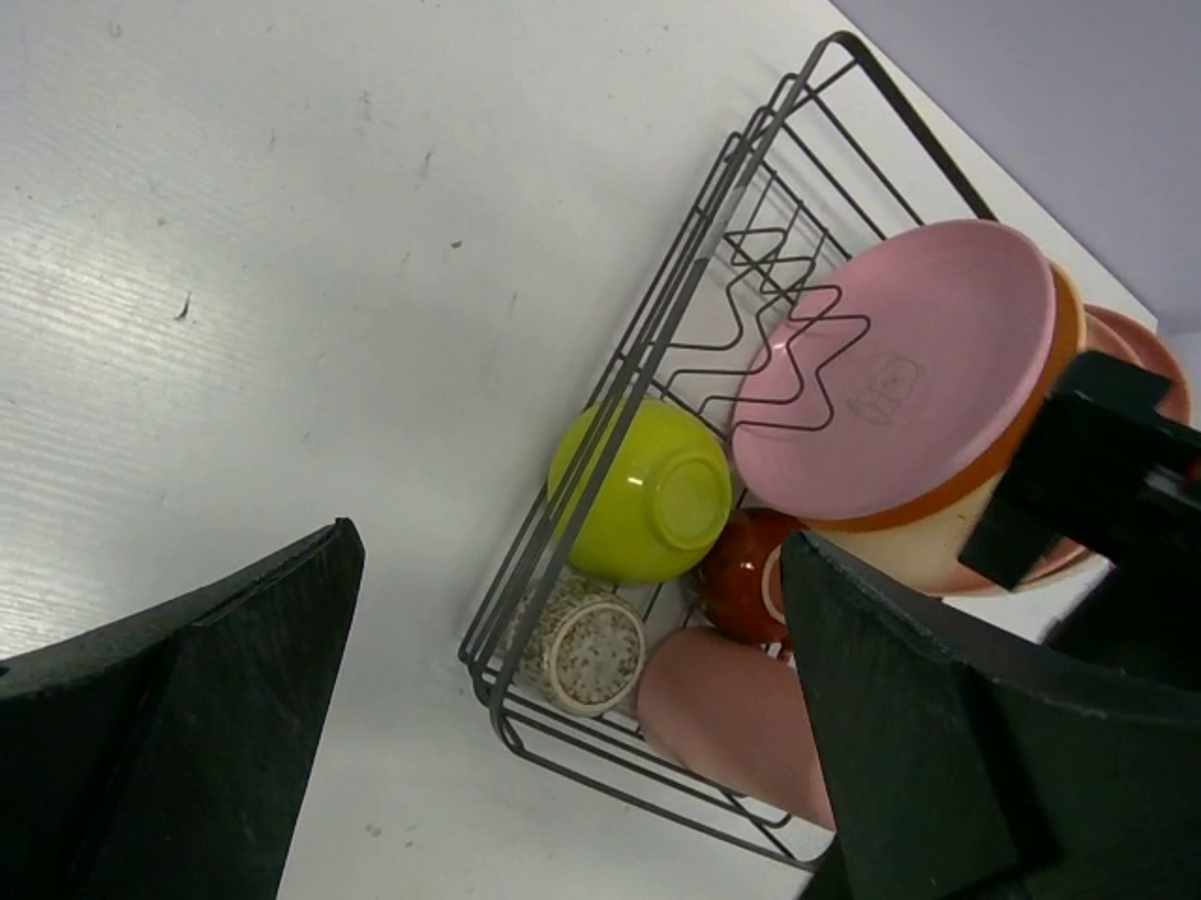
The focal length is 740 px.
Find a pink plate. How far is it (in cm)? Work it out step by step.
Location: (927, 385)
Edges: (747, 482), (1046, 262)
Size in the image = √((1046 - 747)² + (482 - 262)²) = 371 px
Real size ≈ 19.8 cm
Distance = focal length × real size / size in the image = 740 × 19.8 / 371 = 39.5 cm
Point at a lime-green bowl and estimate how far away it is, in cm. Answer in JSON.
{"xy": [661, 510], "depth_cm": 37.8}
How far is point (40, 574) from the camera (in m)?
0.31
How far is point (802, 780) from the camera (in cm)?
34.1
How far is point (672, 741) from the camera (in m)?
0.40
